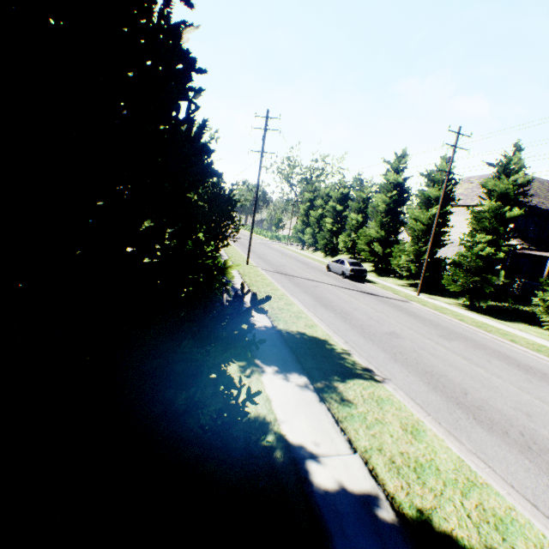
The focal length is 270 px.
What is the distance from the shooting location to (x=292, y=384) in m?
6.37

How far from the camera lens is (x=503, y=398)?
7.43 metres

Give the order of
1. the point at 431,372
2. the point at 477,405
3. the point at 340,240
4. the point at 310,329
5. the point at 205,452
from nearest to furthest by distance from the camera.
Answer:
1. the point at 205,452
2. the point at 477,405
3. the point at 431,372
4. the point at 310,329
5. the point at 340,240

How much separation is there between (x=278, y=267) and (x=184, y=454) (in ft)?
74.5

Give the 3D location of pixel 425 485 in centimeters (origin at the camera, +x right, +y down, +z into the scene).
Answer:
(231, 322, 420)

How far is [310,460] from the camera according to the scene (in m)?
4.35

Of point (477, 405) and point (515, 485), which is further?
point (477, 405)

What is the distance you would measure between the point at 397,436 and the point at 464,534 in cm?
167

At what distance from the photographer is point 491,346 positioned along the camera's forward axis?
11.8 metres

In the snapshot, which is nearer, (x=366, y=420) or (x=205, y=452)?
(x=205, y=452)

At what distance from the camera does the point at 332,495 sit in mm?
3816

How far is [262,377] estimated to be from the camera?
6.50 meters

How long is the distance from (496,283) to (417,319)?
7.58 metres

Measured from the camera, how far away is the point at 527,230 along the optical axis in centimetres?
2377

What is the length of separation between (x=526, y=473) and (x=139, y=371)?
6746mm

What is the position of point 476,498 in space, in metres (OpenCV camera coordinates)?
(3.02, 3.35, 4.10)

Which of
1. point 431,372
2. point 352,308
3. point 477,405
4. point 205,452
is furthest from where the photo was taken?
point 352,308

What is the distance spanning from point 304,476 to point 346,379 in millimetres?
3239

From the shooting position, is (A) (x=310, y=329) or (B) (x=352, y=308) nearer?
(A) (x=310, y=329)

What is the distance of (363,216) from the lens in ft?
111

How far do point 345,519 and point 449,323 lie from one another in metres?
13.7

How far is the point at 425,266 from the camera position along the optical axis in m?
20.2

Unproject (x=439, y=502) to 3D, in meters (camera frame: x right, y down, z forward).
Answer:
(2.38, 3.28, 3.96)
